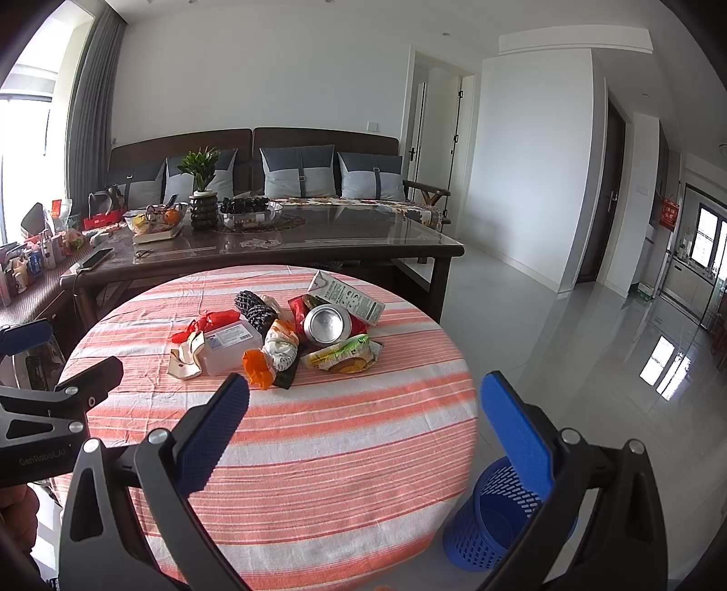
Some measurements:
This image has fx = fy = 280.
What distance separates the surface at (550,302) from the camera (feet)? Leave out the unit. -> 6.2
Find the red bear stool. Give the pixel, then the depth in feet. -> Not in the image.
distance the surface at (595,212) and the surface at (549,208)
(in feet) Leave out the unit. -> 1.9
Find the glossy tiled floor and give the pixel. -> (590,341)
